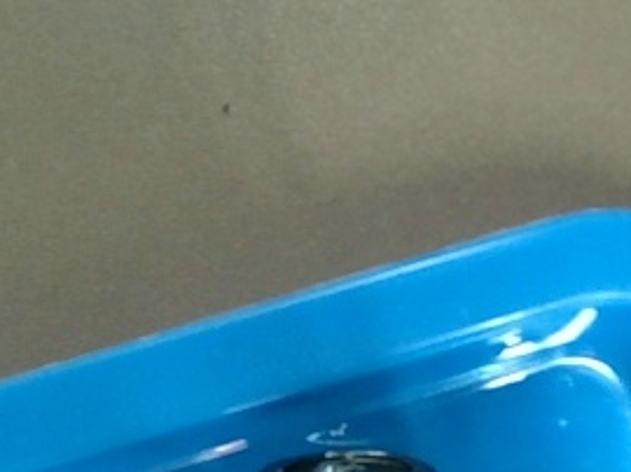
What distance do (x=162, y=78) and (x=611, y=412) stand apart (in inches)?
3.98

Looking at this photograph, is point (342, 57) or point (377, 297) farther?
point (342, 57)

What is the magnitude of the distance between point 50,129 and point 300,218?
1.86 inches

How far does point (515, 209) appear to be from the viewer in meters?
0.164

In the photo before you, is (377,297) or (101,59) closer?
(377,297)

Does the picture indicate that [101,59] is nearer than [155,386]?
No

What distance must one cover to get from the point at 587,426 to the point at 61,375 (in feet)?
0.299

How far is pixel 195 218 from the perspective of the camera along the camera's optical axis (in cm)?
16.7

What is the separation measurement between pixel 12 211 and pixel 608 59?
11.1 centimetres

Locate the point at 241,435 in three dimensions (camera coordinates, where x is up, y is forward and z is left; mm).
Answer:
(-36, 163, 13)

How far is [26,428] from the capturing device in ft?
0.446

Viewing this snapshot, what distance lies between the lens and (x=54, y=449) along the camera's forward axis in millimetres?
135

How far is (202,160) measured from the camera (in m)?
0.168

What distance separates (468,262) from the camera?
131 mm

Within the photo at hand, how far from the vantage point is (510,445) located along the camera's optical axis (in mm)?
160

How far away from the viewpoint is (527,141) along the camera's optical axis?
16.4cm

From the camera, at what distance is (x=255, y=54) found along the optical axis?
16.8cm

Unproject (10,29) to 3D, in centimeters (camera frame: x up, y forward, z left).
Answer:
(3.6, 17.1, 5.4)

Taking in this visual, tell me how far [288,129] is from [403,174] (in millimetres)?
22

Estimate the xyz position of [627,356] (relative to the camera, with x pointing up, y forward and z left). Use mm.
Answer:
(-21, 152, -54)

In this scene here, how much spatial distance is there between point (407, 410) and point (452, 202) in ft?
0.126
